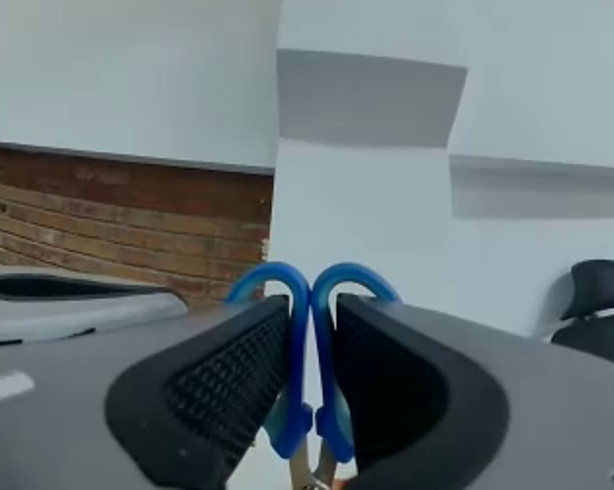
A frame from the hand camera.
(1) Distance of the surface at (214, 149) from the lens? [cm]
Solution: It's roughly 68.3 centimeters from the lens.
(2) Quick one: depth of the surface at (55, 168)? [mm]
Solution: I'd estimate 826 millimeters.
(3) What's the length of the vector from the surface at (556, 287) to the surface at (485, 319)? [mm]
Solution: About 269 millimeters.
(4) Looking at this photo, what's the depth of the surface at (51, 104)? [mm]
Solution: Close to 678 millimeters.
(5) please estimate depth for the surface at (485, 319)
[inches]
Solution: Looks like 31.4 inches.
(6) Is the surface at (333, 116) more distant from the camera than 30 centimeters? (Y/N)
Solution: Y.
